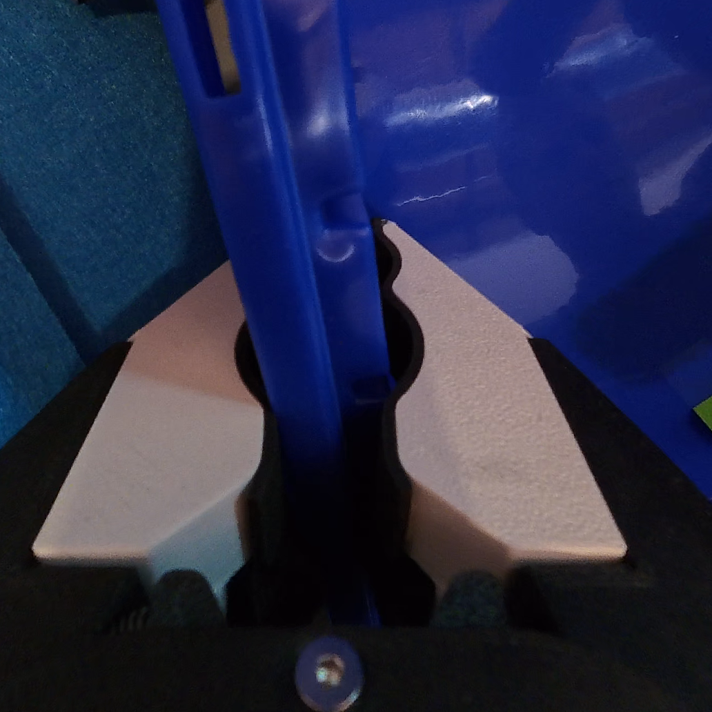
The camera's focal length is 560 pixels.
Q: Compute the depth difference, the surface at (648, 78) minus the surface at (128, 523). (Unit: cm)
A: About 8.6 centimetres.
Q: What distance is the surface at (509, 335) from the camera at (cm)?
A: About 9.6 centimetres.
Q: The surface at (448, 203) is it farther from camera than the surface at (23, 456)? Yes or no?
A: Yes.
